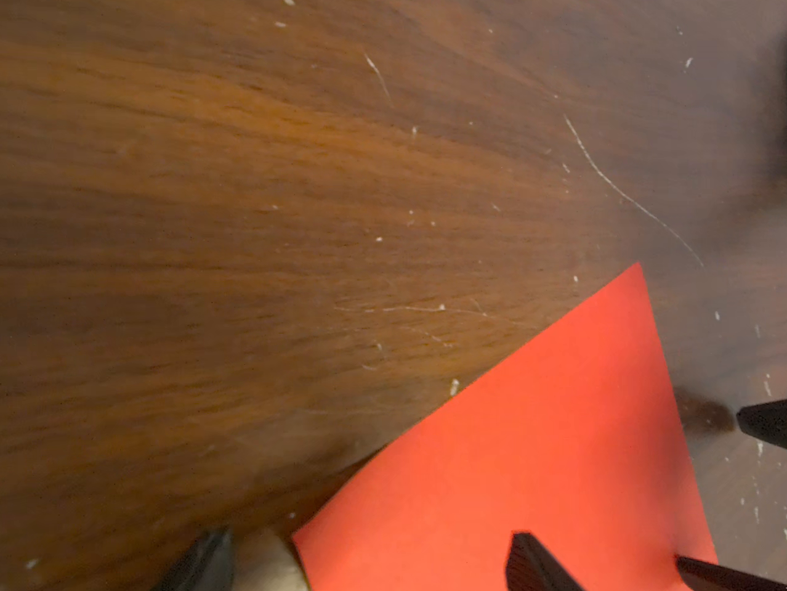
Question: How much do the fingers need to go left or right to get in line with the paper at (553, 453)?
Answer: 7.2 centimeters to the right.

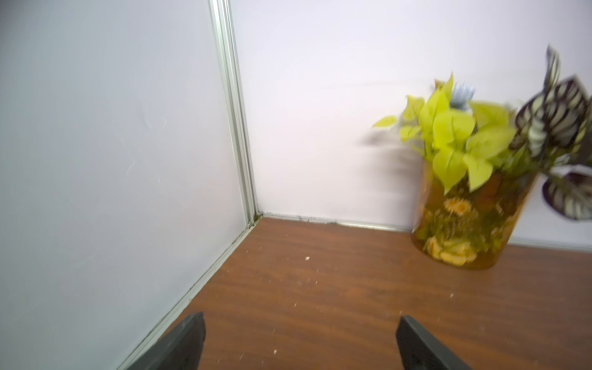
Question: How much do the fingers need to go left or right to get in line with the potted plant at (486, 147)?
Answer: 24.4 centimeters to the right.

